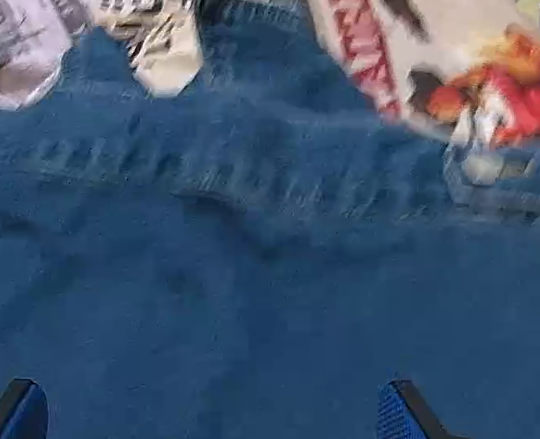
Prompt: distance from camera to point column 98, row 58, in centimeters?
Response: 23.9

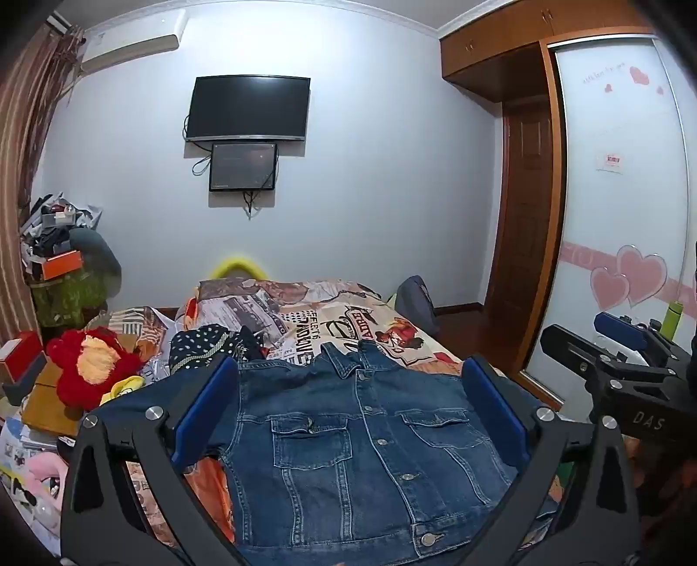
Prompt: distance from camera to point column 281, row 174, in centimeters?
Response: 148.8

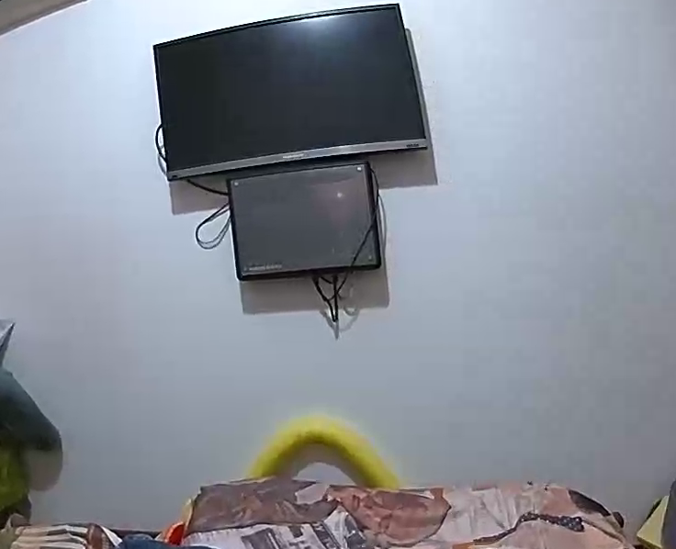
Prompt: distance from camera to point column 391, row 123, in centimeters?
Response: 148.8

